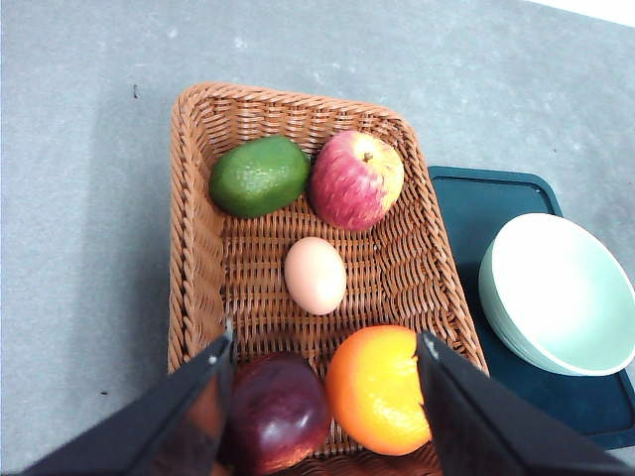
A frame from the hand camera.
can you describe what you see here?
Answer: a woven basket holds several fruit-like items and an egg-shaped thing, seen from above. next to it there's a pale bowl on a dark tray. the dark gripper fingers reach in from the bottom of the view.
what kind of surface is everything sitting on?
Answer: it's all on a plain grey surface that looks like a tabletop.
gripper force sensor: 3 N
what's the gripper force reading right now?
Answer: 3 N
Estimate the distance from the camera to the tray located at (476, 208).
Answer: 456 mm.
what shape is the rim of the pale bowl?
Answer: round
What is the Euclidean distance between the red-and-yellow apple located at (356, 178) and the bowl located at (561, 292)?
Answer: 237 mm.
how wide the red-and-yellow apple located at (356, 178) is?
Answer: 68 mm.
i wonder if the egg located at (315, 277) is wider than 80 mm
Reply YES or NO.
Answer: NO.
